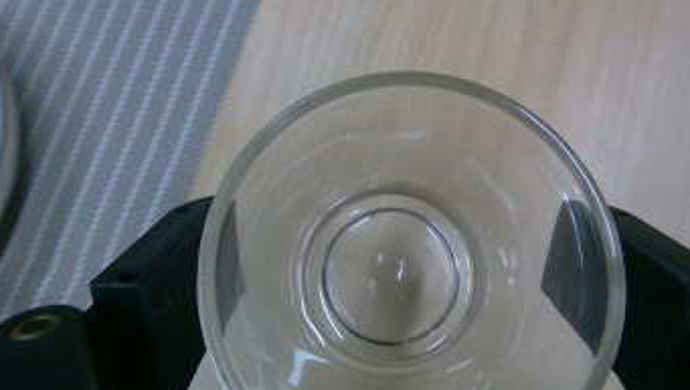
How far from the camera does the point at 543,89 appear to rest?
198 mm

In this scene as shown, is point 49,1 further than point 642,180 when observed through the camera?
Yes

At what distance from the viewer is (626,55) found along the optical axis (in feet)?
0.645

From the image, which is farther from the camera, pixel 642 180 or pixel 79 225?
pixel 79 225

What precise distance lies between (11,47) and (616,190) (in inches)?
12.14

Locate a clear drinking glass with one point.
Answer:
[330,168]

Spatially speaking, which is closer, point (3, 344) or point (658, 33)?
point (3, 344)

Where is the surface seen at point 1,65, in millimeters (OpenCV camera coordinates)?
(-160, -60, 207)

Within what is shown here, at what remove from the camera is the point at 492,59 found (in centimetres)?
20.4

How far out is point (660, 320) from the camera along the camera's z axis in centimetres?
7.1

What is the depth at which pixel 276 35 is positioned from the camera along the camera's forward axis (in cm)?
21.9

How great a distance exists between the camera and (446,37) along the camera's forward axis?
20.9 centimetres

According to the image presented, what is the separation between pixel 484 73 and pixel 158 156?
0.521 feet

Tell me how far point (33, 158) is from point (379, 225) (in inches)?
7.29

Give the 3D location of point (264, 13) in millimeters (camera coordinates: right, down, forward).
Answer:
(-41, -92, 223)

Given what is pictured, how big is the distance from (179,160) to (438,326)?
144 millimetres

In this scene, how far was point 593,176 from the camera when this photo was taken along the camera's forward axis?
0.611 feet

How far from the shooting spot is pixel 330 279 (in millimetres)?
144
